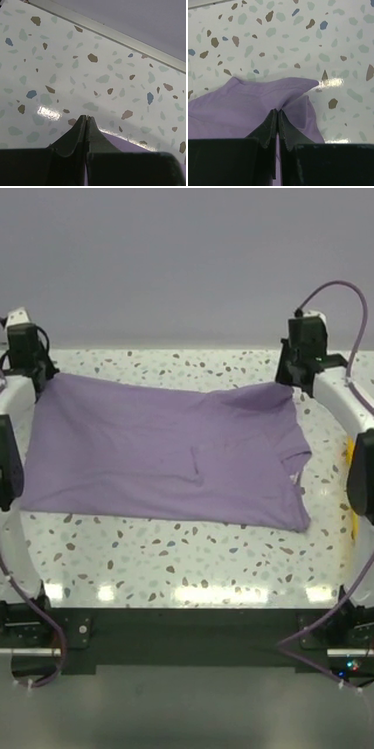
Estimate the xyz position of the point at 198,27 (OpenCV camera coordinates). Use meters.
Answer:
(-0.154, -0.122, 0.282)

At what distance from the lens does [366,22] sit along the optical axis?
257 mm

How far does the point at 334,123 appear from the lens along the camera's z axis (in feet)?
0.864

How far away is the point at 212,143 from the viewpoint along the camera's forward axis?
33mm

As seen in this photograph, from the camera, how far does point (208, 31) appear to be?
0.919ft

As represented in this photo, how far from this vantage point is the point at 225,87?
27.2cm

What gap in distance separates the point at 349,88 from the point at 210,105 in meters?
0.248

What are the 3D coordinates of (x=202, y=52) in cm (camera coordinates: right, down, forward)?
(-14.6, -7.6, 28.2)

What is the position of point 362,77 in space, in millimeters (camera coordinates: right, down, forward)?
(138, -26, 259)

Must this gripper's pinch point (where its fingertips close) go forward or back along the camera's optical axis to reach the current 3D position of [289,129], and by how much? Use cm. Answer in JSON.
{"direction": "back", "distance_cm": 5.3}

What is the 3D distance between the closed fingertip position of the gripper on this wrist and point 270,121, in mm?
41

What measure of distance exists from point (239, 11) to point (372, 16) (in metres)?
0.229

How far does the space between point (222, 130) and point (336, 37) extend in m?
0.262

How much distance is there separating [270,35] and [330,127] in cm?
19.2

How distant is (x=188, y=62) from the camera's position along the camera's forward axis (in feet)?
0.933

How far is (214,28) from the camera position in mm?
279

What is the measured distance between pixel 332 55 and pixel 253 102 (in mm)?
158

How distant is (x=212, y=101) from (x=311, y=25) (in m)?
0.220

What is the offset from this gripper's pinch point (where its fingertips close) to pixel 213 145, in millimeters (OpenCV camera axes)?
(-11, -9, -116)

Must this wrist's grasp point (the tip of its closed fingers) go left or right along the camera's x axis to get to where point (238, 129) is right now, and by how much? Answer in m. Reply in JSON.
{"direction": "left", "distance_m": 0.074}

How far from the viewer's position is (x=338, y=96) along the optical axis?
26.2cm

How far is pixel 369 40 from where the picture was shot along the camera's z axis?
0.257 meters
